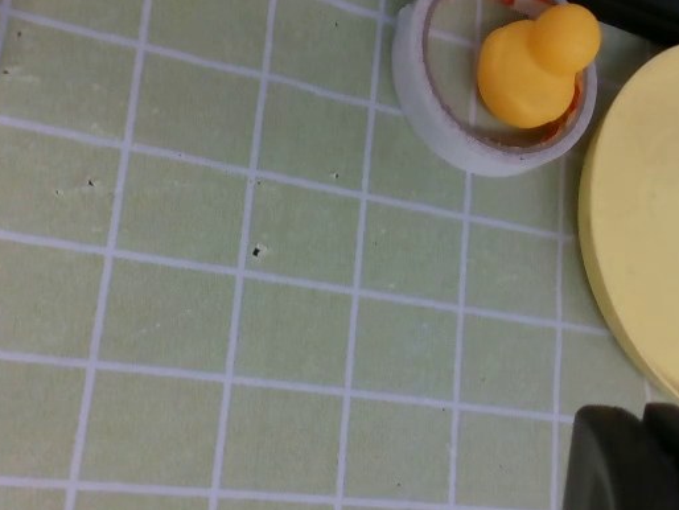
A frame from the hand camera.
Is point (383, 202) farther from the camera than point (25, 379), or is it the other way around?
1: point (383, 202) 2: point (25, 379)

1

From where the camera sits, does point (385, 15) lie nearer than point (161, 185)?
1: Yes 2: No

2

Distance from point (25, 379) to point (98, 110)?
1: 101 millimetres 2: 179 millimetres

1

Could you estimate how far point (81, 147) is from the camera?
1: 165 millimetres 2: 291 millimetres

2

Let me know the depth of point (287, 160).
1: 460 millimetres 2: 322 millimetres

2

For this image, determine the depth of point (98, 110).
1: 564 millimetres 2: 297 millimetres 3: 156 millimetres 4: 82 millimetres

2

